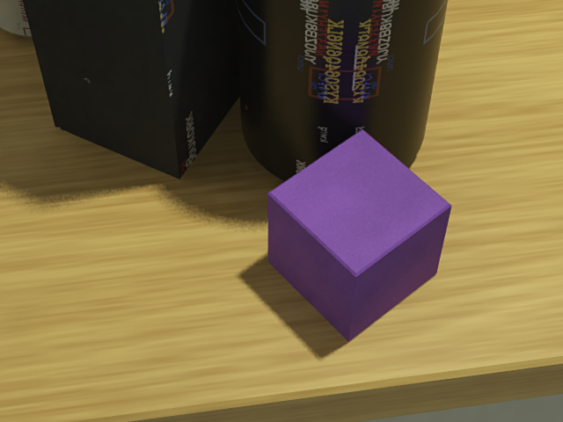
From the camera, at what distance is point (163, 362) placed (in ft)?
1.255

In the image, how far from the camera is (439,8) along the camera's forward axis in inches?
14.35

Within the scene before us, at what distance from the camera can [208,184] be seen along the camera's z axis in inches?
16.91

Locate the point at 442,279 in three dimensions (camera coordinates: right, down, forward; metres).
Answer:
(0.060, 0.026, 0.404)

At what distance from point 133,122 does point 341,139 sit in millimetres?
83

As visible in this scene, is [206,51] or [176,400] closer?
[176,400]

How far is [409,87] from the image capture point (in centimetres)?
38.3

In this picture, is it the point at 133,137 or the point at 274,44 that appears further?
the point at 133,137

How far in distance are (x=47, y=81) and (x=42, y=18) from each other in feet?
0.120

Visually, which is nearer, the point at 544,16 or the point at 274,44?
the point at 274,44

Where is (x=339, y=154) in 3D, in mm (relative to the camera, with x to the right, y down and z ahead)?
(21, -20, 381)

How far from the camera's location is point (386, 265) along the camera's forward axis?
364 millimetres

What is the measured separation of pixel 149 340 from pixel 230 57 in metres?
0.119

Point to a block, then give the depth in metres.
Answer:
[355, 233], 0.361 metres

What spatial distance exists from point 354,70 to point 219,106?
91 millimetres

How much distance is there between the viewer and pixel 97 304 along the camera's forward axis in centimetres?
39.7

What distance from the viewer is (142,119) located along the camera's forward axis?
0.410 metres

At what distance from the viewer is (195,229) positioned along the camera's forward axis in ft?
1.367
